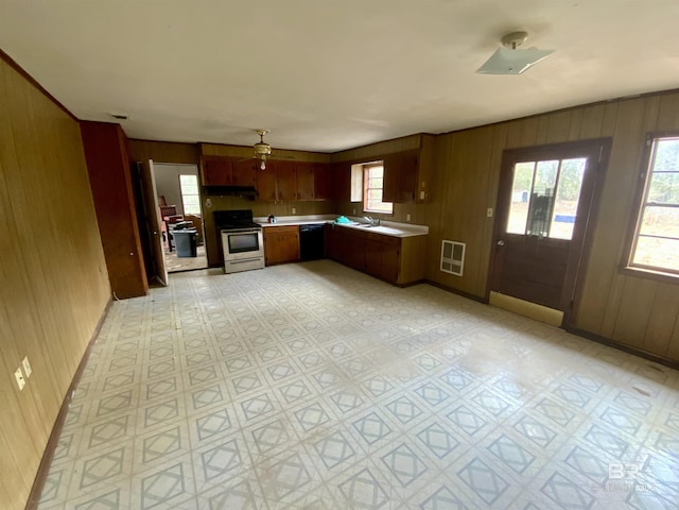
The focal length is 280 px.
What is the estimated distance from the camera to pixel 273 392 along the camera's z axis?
88.0 inches

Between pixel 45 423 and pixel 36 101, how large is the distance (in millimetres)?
2436

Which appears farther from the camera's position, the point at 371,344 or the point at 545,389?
the point at 371,344

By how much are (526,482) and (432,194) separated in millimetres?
3810

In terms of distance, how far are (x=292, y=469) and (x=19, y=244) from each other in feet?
7.08

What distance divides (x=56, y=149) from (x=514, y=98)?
4.36 metres

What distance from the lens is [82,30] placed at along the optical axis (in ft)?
5.07

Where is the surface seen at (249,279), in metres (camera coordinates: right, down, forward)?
(-1.60, 0.44, 5.04)

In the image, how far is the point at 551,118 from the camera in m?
3.16

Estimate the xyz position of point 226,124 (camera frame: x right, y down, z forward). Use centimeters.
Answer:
(-151, -173, 377)

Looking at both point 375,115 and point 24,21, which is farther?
point 375,115

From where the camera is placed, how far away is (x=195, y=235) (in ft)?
22.1

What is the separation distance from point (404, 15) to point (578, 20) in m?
0.92

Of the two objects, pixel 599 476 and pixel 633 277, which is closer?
pixel 599 476

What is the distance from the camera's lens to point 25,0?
1.29m

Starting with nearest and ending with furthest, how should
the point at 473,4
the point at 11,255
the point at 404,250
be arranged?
the point at 473,4 < the point at 11,255 < the point at 404,250

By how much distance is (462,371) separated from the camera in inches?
98.2

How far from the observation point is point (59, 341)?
2.15 meters

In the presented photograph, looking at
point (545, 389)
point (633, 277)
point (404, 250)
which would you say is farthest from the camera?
point (404, 250)

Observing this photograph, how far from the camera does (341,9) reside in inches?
54.5

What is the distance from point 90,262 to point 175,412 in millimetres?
2307

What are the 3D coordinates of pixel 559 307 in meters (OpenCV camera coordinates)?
(2.55, 0.61, 3.27)

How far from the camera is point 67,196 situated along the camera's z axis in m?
2.77
